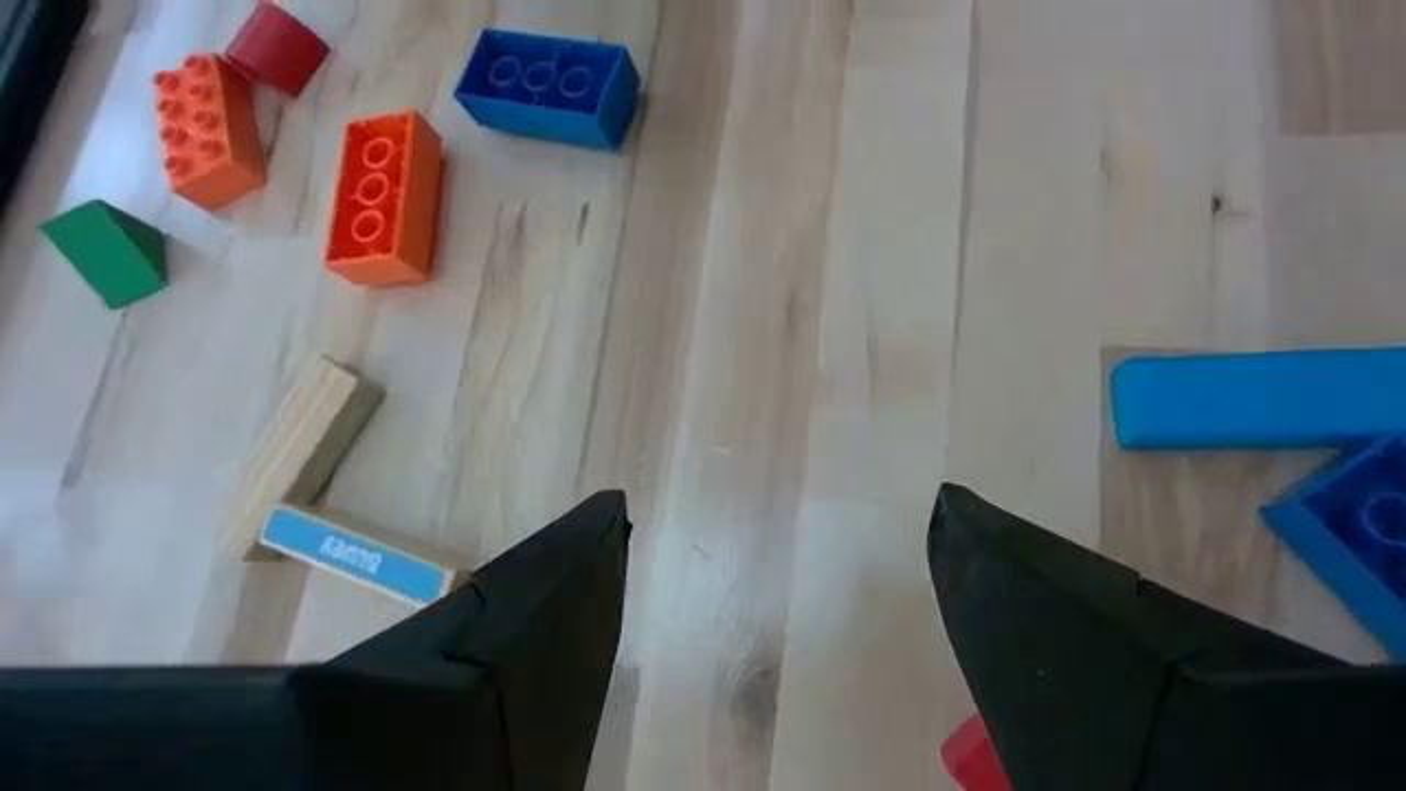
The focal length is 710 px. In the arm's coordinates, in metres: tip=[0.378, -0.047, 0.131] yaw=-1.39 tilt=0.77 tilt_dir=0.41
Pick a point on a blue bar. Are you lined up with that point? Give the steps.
Blue bar: at (1255, 400)
Spot straight below the gripper: (826, 612)
Offset right in the picture: about 0.121 m
Offset up in the picture: about 0.050 m
Picture right, in the arm's axes = (cos(yaw), sin(yaw)) = (cos(-1.39), sin(-1.39)) = (0.180, -0.984)
Picture up, in the arm's axes = (-sin(yaw), cos(yaw)) = (0.984, 0.180)
Move = offset right * picture right + offset up * picture up = 0.121 * (0.180, -0.984) + 0.050 * (0.984, 0.180) = (0.071, -0.110) m
Goal = tip + move = (0.378, -0.047) + (0.071, -0.110) = (0.449, -0.157) m
Length of the move = sqrt(0.071^2 + (-0.110)^2) = 0.131 m
Lined up (within 0.02 m)? 0.131 >= 0.02, so no
